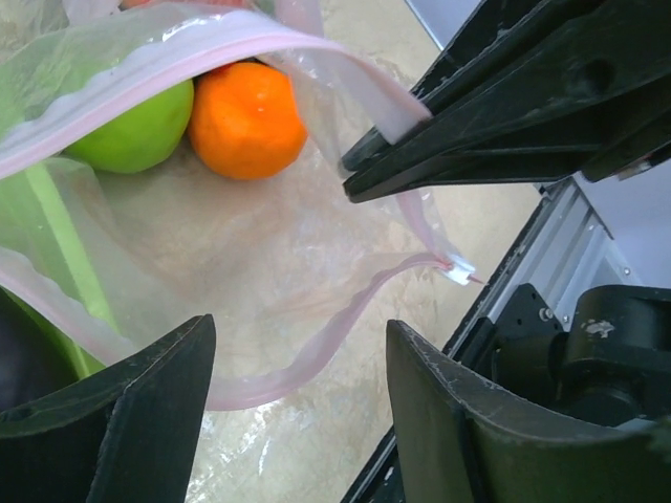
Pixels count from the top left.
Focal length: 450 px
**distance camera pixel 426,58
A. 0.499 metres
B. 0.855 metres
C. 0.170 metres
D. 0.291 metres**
A.

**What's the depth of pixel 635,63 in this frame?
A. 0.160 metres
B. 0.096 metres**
B.

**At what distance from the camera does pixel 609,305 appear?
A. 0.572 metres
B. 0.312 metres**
B.

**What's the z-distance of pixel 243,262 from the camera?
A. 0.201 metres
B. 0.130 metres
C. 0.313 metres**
C.

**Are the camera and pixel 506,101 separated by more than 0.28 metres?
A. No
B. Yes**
A.

